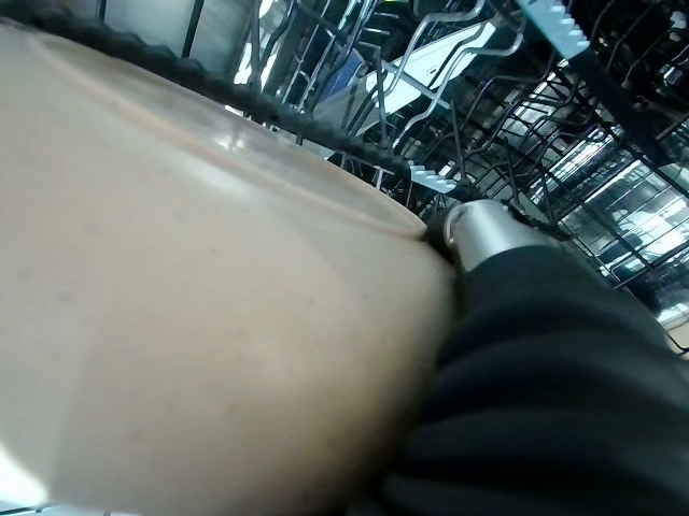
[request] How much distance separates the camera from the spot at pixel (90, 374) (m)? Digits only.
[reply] 0.047
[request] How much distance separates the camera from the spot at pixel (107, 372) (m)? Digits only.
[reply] 0.048
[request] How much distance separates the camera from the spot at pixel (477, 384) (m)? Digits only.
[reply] 0.052
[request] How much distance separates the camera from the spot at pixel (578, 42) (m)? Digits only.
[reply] 0.142
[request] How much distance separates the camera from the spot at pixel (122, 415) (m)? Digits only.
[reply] 0.048
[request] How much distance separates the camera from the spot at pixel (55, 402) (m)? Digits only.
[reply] 0.046
